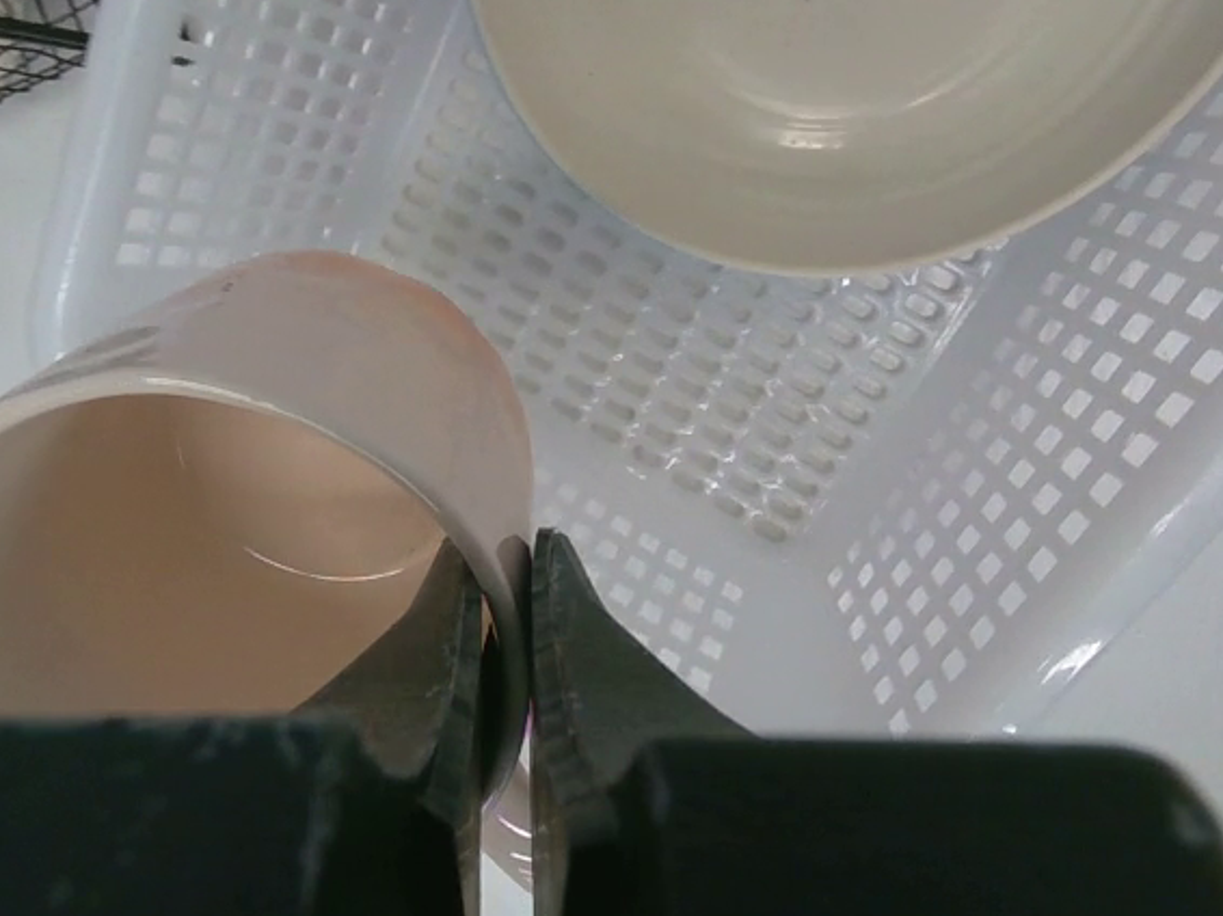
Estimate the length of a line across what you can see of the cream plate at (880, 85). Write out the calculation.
Physical span ≈ 16.6 cm
Opposite edges: (508, 93), (1202, 93)
Apparent span = 1202 - 508 = 694 px
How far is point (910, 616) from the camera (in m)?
0.242
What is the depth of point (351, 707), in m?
0.079
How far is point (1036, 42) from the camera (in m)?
0.239
